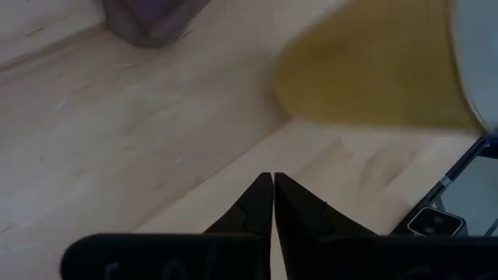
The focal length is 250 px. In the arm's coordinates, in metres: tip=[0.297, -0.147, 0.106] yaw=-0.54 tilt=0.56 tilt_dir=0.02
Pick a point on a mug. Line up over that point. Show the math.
Mug: pixel (373, 71)
Where the gripper would land: (198, 158)
Gap right in the picture ≈ 0.058 m
Gap up in the picture ≈ 0.053 m
Picture right, in the arm's axes = (cos(yaw), sin(yaw)) = (cos(-0.54), sin(-0.54)) = (0.858, -0.514)
Picture up, in the arm's axes = (-sin(yaw), cos(yaw)) = (0.514, 0.858)
Move = gap right × picture right + gap up × picture up = 0.058 × (0.858, -0.514) + 0.053 × (0.514, 0.858) = (0.077, 0.016) m
Target = tip + move = (0.297, -0.147) + (0.077, 0.016) = (0.374, -0.131) m
Distance to move = √(0.077² + 0.016²) = 0.079 m
Lined up to begin with (within 0.02 m)? 0.079 ≥ 0.02, so no
